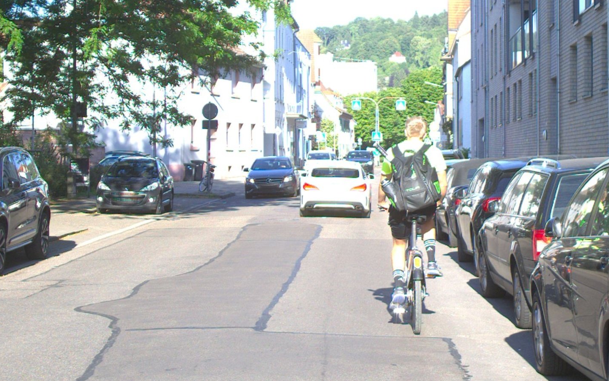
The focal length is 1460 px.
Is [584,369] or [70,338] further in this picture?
[70,338]

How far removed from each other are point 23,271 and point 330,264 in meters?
4.48

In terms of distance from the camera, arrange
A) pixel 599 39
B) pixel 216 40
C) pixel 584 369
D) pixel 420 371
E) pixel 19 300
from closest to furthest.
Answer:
pixel 584 369 < pixel 420 371 < pixel 19 300 < pixel 599 39 < pixel 216 40

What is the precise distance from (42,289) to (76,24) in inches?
949

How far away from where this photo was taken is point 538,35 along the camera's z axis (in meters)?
45.2

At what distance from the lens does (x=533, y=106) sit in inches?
1893

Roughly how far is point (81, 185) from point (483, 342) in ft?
113

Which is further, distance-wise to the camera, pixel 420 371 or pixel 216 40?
pixel 216 40

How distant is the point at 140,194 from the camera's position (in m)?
38.2

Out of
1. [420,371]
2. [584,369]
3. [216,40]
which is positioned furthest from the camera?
[216,40]

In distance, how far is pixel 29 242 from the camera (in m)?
21.2

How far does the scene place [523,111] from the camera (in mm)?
53373

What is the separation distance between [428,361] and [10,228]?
10.3 m

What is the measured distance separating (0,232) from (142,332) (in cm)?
737

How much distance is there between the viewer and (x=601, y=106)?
29835mm

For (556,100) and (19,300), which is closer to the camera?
(19,300)

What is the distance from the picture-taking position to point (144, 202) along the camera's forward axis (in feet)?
125

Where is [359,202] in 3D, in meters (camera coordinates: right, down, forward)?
(1.34, 0.29, 35.45)

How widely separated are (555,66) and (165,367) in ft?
100

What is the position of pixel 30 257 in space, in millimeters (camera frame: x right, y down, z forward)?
(-4415, 1081, 23518)

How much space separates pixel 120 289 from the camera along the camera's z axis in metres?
17.3

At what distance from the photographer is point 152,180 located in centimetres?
3907

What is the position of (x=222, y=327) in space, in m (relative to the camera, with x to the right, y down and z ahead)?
(-0.72, 1.20, 12.90)
